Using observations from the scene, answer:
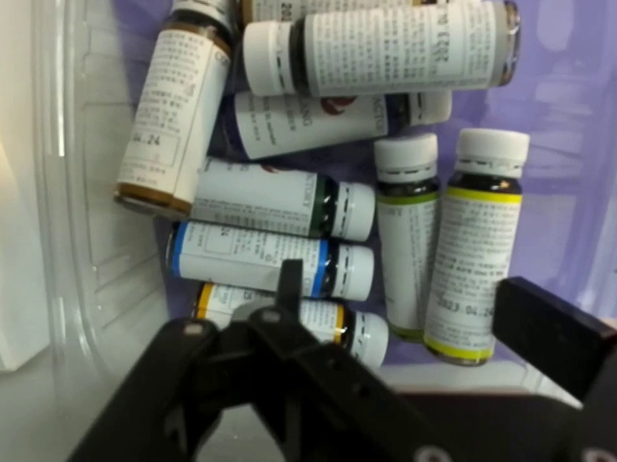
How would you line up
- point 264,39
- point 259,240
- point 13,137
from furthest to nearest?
point 13,137, point 259,240, point 264,39

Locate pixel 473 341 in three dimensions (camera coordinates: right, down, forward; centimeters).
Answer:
(5.7, 3.8, 16.1)

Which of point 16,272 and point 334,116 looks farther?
point 16,272

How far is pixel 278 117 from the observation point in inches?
6.14

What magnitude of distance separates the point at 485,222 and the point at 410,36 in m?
0.062

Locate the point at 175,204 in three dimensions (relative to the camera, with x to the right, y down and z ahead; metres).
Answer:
(-0.041, -0.008, 0.148)

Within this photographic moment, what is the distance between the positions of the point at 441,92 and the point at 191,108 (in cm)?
7.6

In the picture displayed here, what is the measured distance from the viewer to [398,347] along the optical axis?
207 millimetres

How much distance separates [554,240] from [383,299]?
7.3 cm

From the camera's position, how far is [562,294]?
196 mm

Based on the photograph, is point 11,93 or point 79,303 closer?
point 11,93

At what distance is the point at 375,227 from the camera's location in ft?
0.600

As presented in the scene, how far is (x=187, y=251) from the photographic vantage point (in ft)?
0.567

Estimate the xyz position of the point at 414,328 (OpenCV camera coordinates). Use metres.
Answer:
(0.040, 0.037, 0.177)

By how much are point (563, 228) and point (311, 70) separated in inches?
4.82

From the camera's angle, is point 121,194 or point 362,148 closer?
point 121,194

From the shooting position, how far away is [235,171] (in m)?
0.163

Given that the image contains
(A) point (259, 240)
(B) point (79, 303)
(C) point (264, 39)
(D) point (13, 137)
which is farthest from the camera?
(B) point (79, 303)

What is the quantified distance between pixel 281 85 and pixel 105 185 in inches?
3.69

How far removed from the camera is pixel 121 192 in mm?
146

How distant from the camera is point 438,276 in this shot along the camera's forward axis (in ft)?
0.537

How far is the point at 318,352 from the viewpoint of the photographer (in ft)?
0.322

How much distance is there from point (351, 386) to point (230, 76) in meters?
0.112
